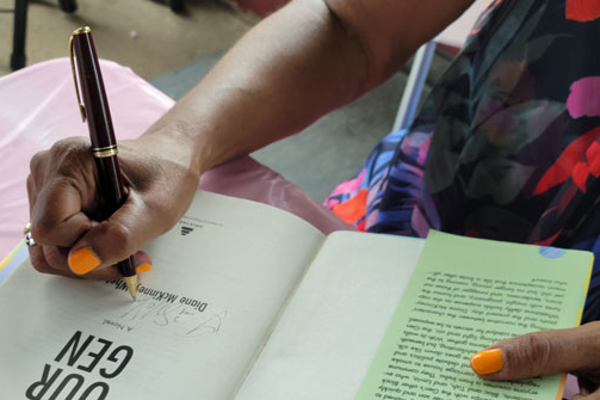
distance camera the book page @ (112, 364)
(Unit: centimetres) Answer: Depth: 57.5 cm.
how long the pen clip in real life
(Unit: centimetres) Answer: 4.5 cm.
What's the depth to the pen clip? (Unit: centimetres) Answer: The depth is 59.7 cm.
